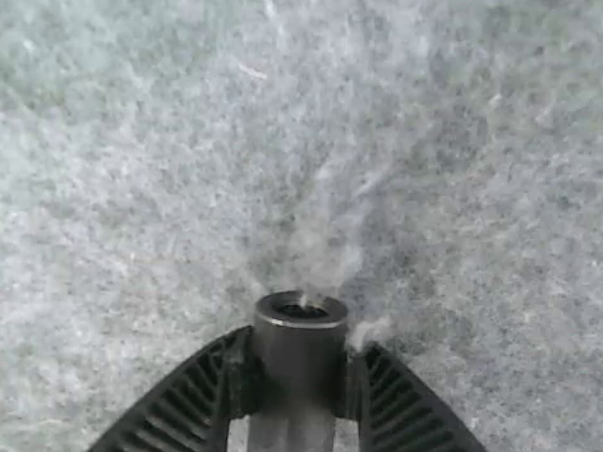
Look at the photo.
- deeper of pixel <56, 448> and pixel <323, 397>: pixel <56, 448>
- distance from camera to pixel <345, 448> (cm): 13.5
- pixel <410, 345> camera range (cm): 13.1
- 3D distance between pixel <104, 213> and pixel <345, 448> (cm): 7.8
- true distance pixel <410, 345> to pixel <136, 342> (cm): 6.3
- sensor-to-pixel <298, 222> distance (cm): 12.7
